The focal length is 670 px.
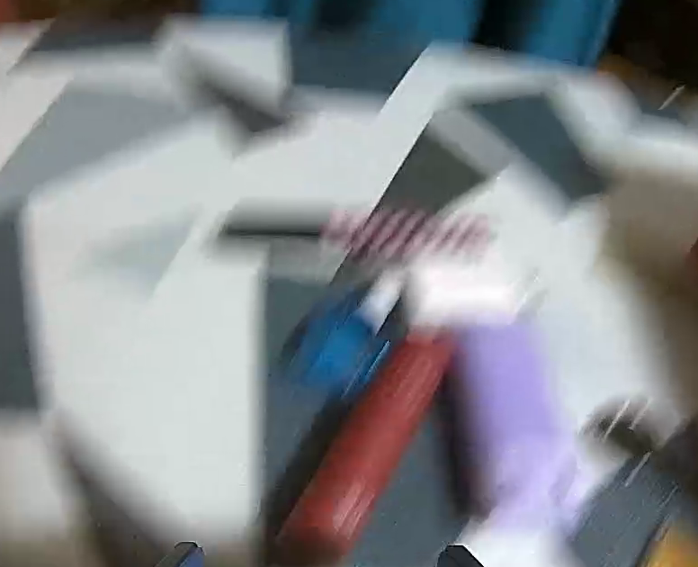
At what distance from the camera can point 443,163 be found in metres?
0.394

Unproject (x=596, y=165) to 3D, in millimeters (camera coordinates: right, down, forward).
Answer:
(165, -83, 427)

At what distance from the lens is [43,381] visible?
0.249 m

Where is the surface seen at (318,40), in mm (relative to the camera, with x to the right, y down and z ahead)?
(-21, -188, 496)

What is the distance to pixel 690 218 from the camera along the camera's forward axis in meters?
0.405

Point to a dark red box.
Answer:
[377,441]

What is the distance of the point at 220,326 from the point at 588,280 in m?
0.191

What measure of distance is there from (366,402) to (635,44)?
884 millimetres

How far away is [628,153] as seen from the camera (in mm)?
449

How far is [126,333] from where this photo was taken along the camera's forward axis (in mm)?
272

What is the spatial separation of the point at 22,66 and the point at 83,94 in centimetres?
7.5

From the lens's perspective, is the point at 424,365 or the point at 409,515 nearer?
the point at 409,515

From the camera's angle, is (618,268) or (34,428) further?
(618,268)

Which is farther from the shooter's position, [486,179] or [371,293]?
[486,179]

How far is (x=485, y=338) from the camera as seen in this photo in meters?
0.270

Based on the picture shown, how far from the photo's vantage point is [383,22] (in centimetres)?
51.5

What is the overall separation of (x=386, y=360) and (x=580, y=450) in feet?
0.300

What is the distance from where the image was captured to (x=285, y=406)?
10.17 inches
